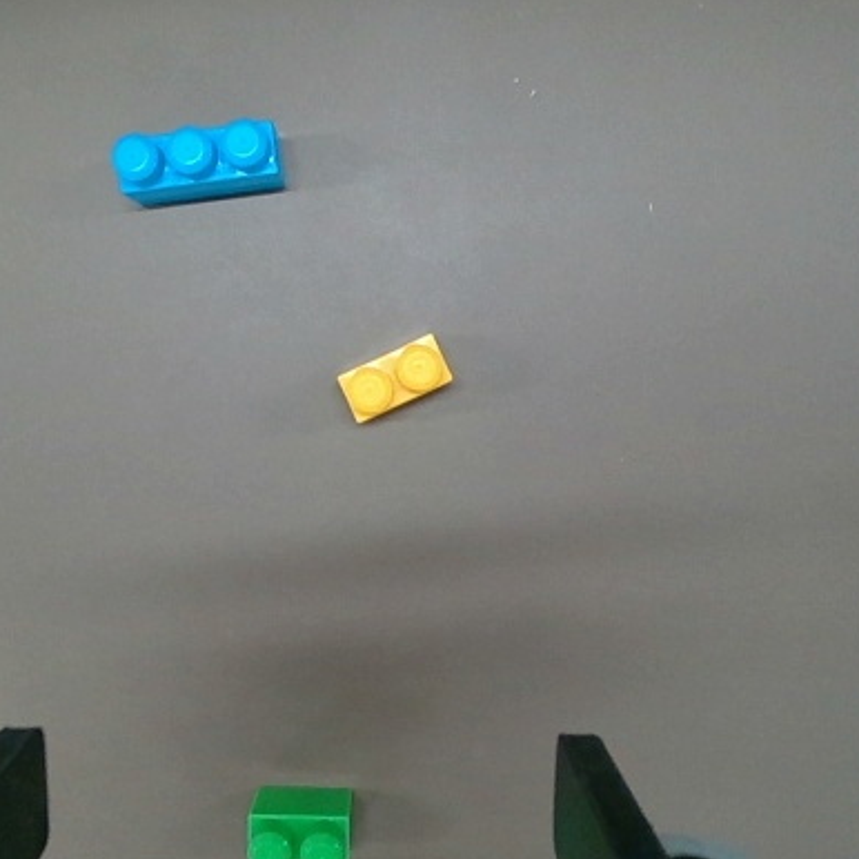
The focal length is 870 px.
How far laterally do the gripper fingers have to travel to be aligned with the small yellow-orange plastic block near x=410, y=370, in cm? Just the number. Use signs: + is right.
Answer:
3.9
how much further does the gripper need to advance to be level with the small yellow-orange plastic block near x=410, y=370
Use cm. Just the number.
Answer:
34.6
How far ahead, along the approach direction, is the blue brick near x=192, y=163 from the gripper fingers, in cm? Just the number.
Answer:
34.7
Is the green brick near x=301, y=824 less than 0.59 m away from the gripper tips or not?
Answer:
yep
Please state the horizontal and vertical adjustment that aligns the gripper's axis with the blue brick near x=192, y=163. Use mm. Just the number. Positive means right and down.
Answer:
-87, -182
